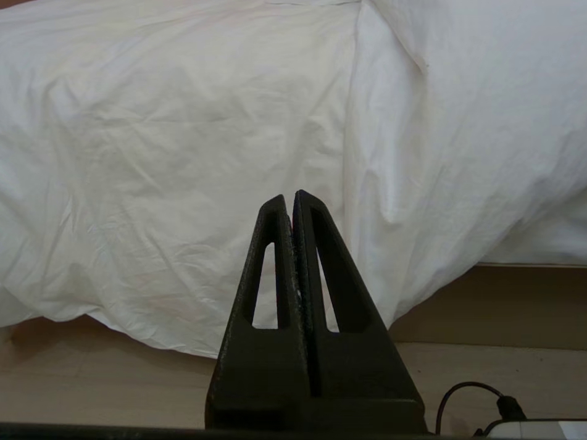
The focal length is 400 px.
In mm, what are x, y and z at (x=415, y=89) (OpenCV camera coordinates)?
(132, -143, 453)

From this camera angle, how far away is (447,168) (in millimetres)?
430

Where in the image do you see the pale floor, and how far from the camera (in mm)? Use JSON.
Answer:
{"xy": [44, 387], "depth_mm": 780}

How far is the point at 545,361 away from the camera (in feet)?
2.623

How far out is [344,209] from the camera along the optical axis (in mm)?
479

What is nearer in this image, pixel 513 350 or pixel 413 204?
pixel 413 204

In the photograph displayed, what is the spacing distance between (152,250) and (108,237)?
71 millimetres

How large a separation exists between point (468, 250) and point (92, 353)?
0.770 metres

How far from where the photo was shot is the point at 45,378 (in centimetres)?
79.2

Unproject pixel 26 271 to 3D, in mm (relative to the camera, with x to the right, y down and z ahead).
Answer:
(-387, 74, 545)

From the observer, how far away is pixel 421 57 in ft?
1.454

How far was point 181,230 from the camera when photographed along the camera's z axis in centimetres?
52.5

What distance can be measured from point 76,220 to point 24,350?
51.7cm

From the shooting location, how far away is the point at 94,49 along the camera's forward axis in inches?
21.26

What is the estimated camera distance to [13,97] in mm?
495

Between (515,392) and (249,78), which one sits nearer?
(249,78)

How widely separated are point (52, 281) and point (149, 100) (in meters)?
0.301

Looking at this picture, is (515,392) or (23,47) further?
(515,392)
